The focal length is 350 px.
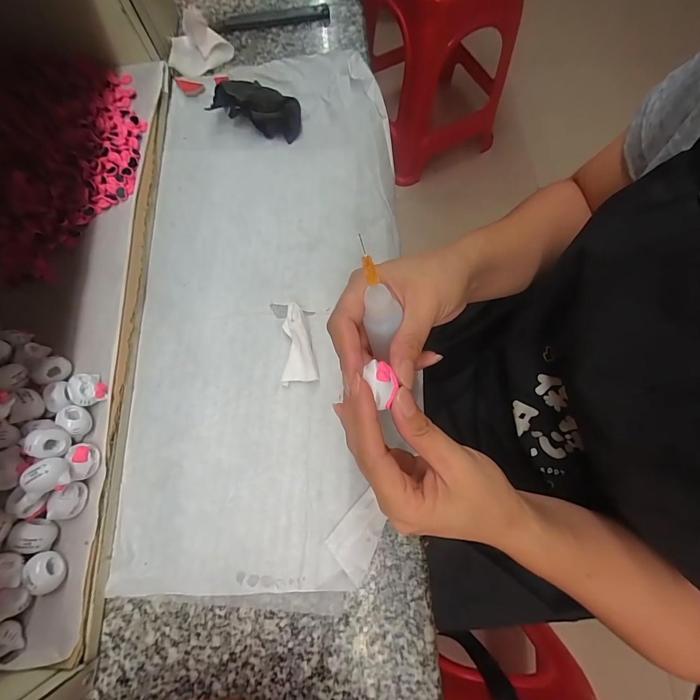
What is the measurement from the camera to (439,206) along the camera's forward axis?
1.445m

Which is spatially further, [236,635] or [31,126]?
[31,126]

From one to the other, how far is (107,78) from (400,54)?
4.260 feet

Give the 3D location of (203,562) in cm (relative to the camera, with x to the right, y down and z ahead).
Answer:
(-10.7, 15.5, 25.8)

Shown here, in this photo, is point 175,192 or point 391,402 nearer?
point 391,402

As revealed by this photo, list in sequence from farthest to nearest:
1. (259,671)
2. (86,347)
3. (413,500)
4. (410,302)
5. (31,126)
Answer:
(31,126)
(86,347)
(259,671)
(410,302)
(413,500)

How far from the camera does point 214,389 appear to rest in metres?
0.296

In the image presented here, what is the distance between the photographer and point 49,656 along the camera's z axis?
0.225 m

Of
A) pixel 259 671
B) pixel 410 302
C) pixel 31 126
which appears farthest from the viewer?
pixel 31 126

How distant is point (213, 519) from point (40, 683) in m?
0.125

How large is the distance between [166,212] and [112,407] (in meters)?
0.188

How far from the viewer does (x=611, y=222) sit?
0.223m

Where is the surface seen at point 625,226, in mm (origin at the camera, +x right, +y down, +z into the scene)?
(163, -73, 209)

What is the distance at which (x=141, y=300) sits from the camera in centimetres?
31.4

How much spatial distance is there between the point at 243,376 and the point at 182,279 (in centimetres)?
11.0

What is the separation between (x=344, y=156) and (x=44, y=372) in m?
0.327

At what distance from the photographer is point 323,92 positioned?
377 millimetres

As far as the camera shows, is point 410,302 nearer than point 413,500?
No

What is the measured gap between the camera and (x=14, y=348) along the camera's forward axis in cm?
28.0

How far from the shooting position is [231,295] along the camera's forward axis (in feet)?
1.036

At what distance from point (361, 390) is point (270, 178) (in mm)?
280

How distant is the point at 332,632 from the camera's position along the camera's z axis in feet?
0.815

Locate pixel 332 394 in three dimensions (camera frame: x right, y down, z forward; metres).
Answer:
(-0.015, 0.037, 0.292)
